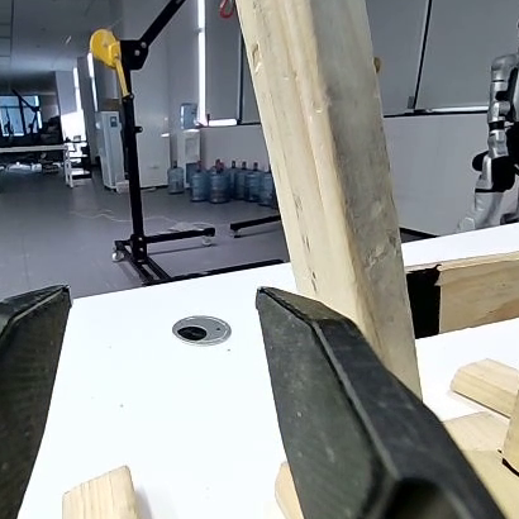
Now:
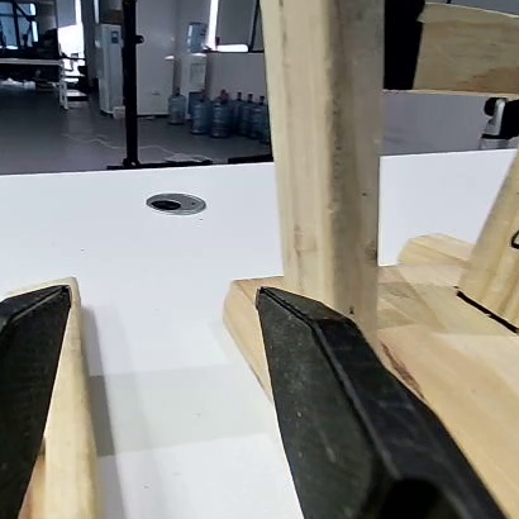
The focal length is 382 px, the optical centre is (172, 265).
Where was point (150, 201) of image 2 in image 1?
[176, 329]
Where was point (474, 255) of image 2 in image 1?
[511, 424]
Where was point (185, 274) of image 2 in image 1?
[225, 430]
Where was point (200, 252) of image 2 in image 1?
[235, 397]
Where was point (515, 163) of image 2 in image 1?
out of view
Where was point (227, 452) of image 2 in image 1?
out of view
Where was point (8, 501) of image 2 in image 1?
on the gripper
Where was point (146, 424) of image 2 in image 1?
out of view
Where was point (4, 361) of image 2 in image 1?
on the gripper
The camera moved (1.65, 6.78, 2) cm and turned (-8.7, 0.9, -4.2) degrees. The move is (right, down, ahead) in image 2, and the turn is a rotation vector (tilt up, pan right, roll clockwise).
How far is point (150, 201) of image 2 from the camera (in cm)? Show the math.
Same point in image 1: (176, 329)
Lens distortion: small
With the camera's turn undone = (176, 329) rotated by (8.7, -0.9, 4.2) degrees = (167, 270)
Shift in y = 270 − 201 = 69 px
Pixels from centre = 270 − 265 = 5 px
Depth = (focal length × move down − pixels from centre × move ahead) / shift = (382 × 6.78 − 5 × 2) / 69 = (2589.96 − 10) / 69 = 2579.96 / 69 = 37.4 cm
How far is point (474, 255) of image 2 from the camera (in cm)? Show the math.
Same point in image 1: (511, 424)
Lens distortion: small
With the camera's turn undone = (511, 424) rotated by (8.7, -0.9, 4.2) degrees = (473, 380)
Shift in y = 380 − 255 = 125 px
Pixels from centre = 380 − 265 = 115 px
Depth = (focal length × move down − pixels from centre × move ahead) / shift = (382 × 6.78 − 115 × 2) / 125 = (2589.96 − 230) / 125 = 2359.96 / 125 = 18.9 cm
